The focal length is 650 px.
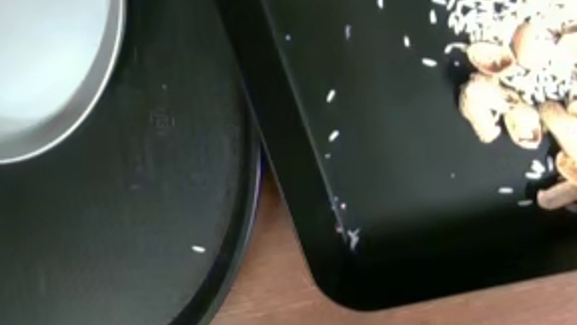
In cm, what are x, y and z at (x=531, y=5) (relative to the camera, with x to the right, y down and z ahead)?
(10.3, -6.7, 28.5)

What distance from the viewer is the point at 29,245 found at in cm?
38.5

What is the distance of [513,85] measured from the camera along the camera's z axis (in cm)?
29.4

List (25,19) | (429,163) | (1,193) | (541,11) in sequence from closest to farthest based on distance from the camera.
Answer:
(541,11), (429,163), (25,19), (1,193)

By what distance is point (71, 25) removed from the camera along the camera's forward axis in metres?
0.34

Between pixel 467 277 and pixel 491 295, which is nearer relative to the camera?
pixel 467 277

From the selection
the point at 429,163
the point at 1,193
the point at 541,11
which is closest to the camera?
the point at 541,11

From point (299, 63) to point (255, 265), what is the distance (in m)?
0.11

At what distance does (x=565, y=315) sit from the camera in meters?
0.32

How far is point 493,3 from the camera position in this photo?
0.953 feet

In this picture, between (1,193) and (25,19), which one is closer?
(25,19)

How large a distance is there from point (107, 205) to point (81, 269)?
1.85 inches

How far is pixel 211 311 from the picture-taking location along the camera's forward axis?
342 millimetres

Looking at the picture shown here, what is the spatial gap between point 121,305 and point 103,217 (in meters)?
0.06

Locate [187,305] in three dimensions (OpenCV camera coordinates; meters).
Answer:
(-0.058, 0.081, 0.366)

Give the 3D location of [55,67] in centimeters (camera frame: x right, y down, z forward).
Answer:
(-12.9, -5.2, 34.9)

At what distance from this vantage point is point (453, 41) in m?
0.30

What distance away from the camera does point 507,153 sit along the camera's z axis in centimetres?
30.5

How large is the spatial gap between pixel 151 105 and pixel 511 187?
18.4 centimetres

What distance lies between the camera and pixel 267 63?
313mm

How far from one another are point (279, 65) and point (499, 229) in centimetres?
13.0

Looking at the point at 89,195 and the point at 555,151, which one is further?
the point at 89,195

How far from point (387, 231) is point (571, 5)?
0.429 ft
